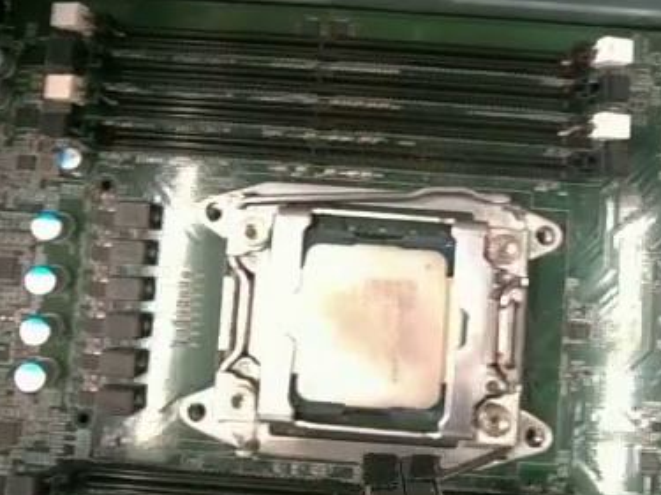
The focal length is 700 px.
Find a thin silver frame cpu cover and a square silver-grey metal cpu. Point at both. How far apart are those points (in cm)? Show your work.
Thin silver frame cpu cover: at (258, 317), depth ≈ 19.2 cm
Square silver-grey metal cpu: at (369, 325), depth ≈ 18.9 cm
Gap in the image plane ≈ 3.0 cm
Depth gap = 19.2 − 18.9 = 0.3 cm
Straight-line distance = √(gap in the image plane² + depth gap²) = √(3.0² + 0.3²) = 3.0 cm
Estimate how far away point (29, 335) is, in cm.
18.8
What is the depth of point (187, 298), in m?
0.197
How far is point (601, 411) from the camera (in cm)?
19.4
